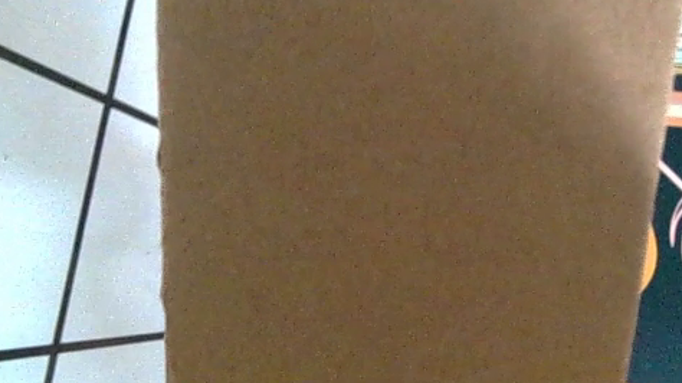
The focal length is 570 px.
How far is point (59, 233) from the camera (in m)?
0.21
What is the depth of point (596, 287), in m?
0.06
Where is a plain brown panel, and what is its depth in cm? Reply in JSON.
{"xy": [400, 205], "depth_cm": 5.9}
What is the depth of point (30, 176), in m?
0.20
